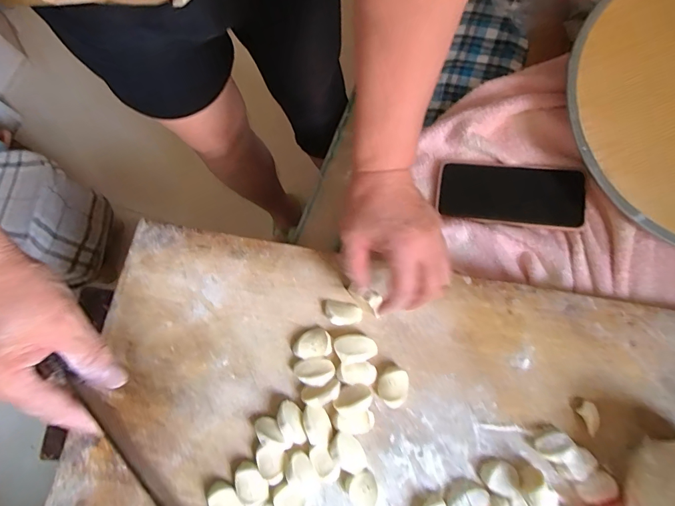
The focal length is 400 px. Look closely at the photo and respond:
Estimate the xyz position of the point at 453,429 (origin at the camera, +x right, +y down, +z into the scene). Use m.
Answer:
(0.107, 0.163, 0.370)

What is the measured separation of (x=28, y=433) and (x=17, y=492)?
0.468ft

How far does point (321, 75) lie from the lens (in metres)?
0.54

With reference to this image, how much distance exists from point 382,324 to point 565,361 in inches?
6.97

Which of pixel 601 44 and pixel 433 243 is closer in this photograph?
pixel 433 243

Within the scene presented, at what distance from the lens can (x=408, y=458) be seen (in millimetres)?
363

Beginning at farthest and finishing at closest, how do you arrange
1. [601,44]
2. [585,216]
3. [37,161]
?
[37,161] → [601,44] → [585,216]

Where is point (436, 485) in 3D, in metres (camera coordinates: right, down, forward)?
(0.088, 0.208, 0.358)

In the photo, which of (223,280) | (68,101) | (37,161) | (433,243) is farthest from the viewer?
(68,101)

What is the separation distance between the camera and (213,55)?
1.682ft

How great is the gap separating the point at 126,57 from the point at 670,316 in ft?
2.09

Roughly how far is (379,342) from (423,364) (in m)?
0.05

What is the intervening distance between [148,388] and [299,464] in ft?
0.53

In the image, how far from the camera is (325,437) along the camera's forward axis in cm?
35.8

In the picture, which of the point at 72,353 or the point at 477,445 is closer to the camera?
the point at 72,353

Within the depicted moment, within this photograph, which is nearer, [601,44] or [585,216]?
[585,216]

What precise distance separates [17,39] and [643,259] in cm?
176.5

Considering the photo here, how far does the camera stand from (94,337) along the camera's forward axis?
260 millimetres

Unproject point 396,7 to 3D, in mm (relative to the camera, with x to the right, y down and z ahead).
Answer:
(37, -154, 251)

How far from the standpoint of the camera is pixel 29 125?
1.22 metres

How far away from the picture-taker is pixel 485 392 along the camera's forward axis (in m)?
0.38

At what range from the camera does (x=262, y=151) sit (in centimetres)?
73.4

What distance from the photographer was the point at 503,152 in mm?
471
